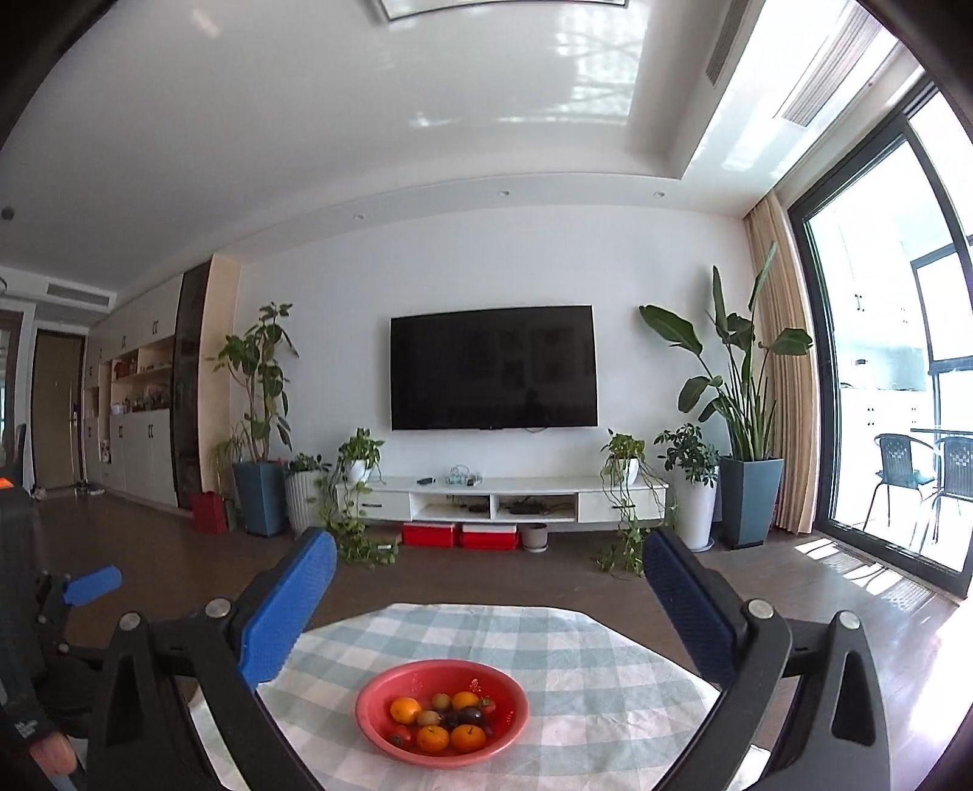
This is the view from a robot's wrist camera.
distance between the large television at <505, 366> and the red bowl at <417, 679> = 210 cm
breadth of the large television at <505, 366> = 79 cm
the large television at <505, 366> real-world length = 136 cm
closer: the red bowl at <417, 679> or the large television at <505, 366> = The red bowl
